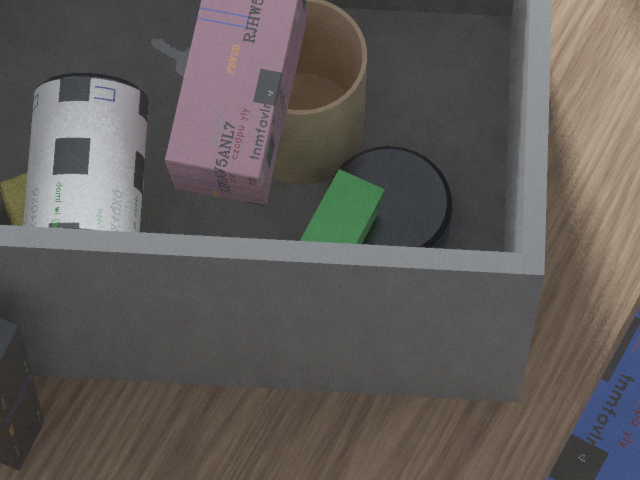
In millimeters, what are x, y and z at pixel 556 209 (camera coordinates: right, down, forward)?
(162, -21, 1943)

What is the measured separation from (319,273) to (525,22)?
226 mm

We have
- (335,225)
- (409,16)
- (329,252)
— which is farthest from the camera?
(409,16)

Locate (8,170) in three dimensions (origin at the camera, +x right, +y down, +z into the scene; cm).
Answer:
(-21.4, -4.8, 195.0)

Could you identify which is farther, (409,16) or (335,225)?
(409,16)

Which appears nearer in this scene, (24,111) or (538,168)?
(538,168)

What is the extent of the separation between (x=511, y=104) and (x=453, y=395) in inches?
8.05

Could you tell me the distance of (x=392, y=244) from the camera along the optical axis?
189.1 cm

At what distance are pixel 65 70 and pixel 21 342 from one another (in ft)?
0.99

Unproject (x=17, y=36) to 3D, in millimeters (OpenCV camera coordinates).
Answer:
(-212, -142, 1990)

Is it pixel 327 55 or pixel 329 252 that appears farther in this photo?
pixel 327 55

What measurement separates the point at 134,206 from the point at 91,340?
9.4 cm

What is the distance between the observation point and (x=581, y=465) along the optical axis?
2.72 metres

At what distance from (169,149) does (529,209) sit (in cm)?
23.2

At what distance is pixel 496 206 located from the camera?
1941mm

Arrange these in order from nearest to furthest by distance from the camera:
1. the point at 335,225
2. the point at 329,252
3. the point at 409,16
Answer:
the point at 329,252
the point at 335,225
the point at 409,16

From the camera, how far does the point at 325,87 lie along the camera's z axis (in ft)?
6.47

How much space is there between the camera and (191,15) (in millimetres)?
1998

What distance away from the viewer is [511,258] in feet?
5.54

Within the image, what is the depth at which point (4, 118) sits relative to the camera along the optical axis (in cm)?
196.5

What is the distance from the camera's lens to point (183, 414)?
188.3cm

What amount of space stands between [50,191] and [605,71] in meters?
0.43

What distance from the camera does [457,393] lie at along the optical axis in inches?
73.98
